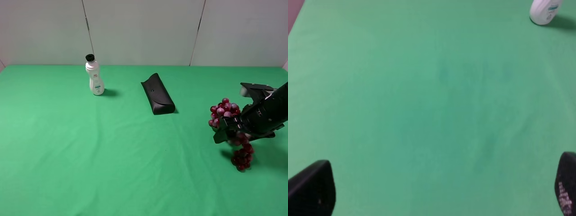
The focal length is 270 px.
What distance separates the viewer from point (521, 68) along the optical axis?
37.3 cm

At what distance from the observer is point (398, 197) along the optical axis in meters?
0.261

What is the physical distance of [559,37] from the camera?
41.7 centimetres

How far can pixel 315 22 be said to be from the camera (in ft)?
1.297

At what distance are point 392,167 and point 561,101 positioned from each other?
223 millimetres

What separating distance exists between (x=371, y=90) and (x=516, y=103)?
0.179 metres

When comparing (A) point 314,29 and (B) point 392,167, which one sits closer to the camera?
(B) point 392,167

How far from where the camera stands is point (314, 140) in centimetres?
28.9

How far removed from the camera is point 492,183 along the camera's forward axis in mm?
278

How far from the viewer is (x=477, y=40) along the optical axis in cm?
40.3

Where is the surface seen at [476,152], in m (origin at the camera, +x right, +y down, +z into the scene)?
(0.049, 0.051, 0.299)

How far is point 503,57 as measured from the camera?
0.384 meters

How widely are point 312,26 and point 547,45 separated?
1.108ft

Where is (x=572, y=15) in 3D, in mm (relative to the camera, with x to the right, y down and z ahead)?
(232, -149, 452)

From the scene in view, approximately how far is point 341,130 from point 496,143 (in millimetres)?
172

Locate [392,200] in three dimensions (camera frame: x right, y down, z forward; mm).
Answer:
(-37, 89, 259)

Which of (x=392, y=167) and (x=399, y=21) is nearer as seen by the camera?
(x=392, y=167)

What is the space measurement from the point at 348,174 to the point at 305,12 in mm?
268

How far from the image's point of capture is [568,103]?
345 mm

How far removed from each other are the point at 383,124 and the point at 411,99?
0.048 meters
